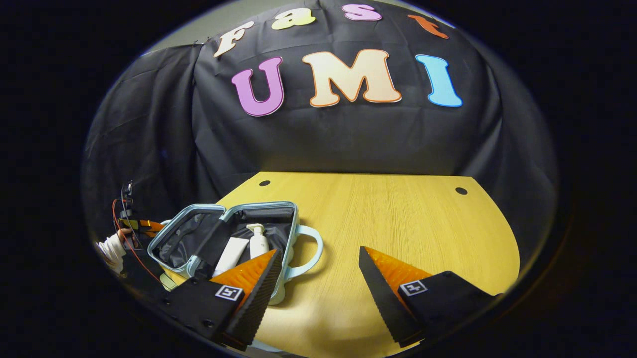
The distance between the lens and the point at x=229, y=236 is 15.7 inches.
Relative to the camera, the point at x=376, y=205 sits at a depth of 19.2 inches.
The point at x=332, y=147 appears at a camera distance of 25.8 inches.
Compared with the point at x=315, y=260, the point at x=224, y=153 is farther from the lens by 20.8 inches.
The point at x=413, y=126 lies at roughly 19.9 inches from the camera.
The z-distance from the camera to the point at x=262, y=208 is 17.8 inches.
